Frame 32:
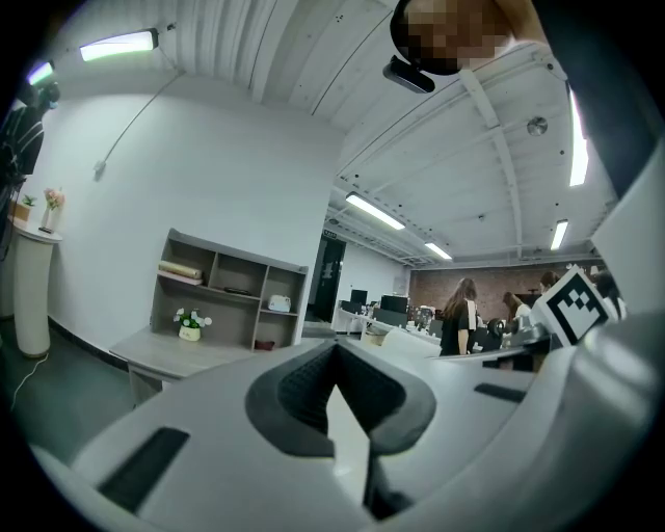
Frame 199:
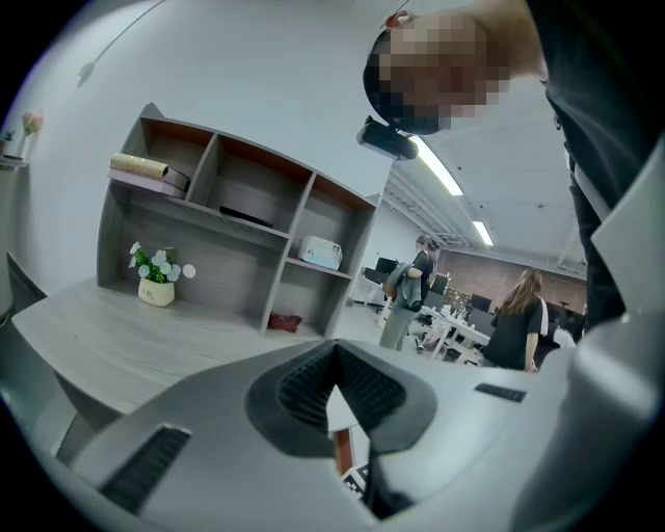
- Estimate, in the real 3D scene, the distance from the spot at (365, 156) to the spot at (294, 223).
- 0.45m.
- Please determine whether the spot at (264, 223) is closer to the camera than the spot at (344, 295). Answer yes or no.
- Yes.
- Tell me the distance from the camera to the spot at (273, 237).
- 0.49m.
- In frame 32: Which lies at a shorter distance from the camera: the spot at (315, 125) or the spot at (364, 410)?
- The spot at (364, 410).
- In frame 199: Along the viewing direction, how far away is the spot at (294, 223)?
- 0.42m.
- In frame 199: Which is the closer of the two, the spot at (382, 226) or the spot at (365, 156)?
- The spot at (365, 156).
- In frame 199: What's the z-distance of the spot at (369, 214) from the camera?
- 0.54m.
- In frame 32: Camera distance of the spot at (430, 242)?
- 3.09m.
